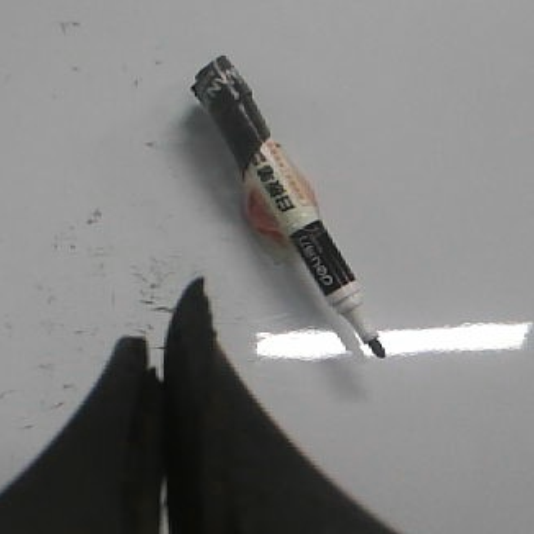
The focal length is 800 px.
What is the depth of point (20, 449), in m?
0.330
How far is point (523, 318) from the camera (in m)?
0.335
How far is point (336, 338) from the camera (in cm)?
33.6
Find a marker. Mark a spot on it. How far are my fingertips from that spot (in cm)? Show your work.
Where the fingertips would meet: pixel (166, 442), depth ≈ 11.6 cm
Marker: pixel (279, 192), depth ≈ 32.4 cm
Forward = object depth − fingertip depth = 32.4 − 11.6 = 20.8 cm
Right of the fingertips ≈ 4.4 cm
Down from the fingertips ≈ -4.1 cm
Total distance = √(forward² + right² + down²) = √(20.8² + 4.4² + (-4.1)²) = 21.7 cm
